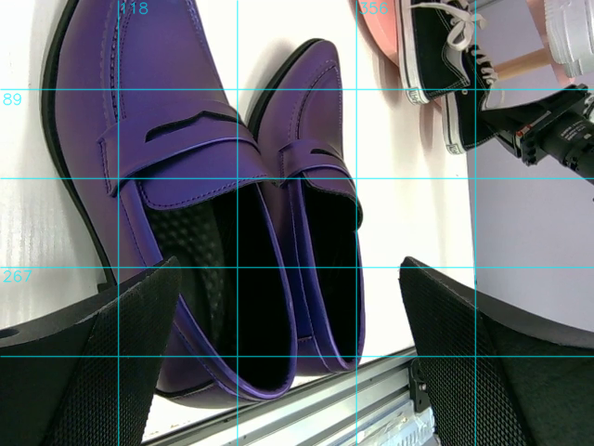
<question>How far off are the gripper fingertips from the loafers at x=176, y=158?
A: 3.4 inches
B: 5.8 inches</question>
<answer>A</answer>
